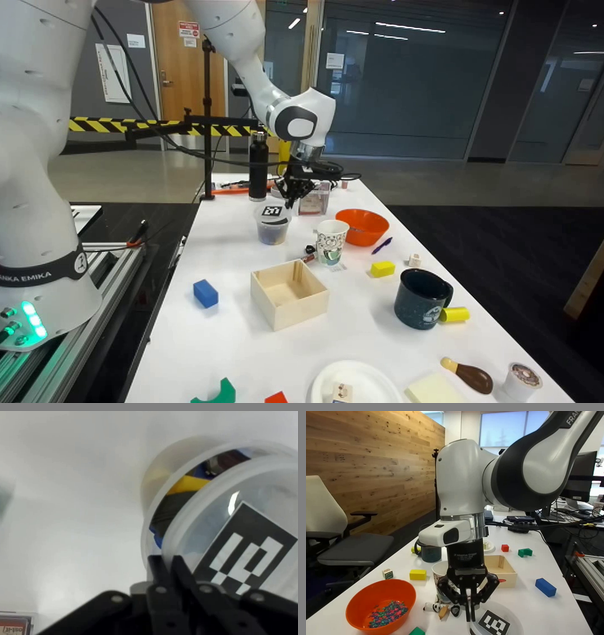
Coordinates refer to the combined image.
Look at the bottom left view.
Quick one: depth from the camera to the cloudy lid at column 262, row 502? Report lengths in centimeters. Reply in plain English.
In this image, the depth of the cloudy lid at column 262, row 502 is roughly 18.0cm.
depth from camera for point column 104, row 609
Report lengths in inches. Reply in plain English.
Looking through the camera, point column 104, row 609 is about 4.4in away.
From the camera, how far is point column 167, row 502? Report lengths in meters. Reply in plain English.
The depth of point column 167, row 502 is 0.188m.
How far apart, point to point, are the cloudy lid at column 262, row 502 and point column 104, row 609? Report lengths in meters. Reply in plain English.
The 3D distance between the cloudy lid at column 262, row 502 and point column 104, row 609 comes to 0.112m.
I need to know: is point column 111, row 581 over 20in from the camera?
No.
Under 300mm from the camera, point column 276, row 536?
Yes.
